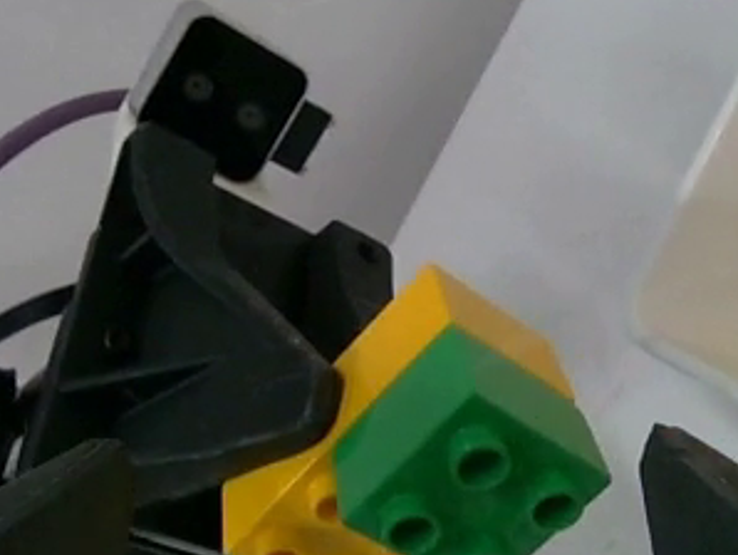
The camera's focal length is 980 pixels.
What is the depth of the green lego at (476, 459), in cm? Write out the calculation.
True size ≈ 3.6 cm
Endpoints: (392, 548), (548, 385)
Size in pixels = √((548 − 392)² + (548 − 385)²) = 226 px
Distance = focal length × true size ÷ size in pixels = 980 × 3.6 ÷ 226 = 15.6 cm
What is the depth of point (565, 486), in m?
0.149
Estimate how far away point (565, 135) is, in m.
0.528
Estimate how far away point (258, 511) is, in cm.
17.5
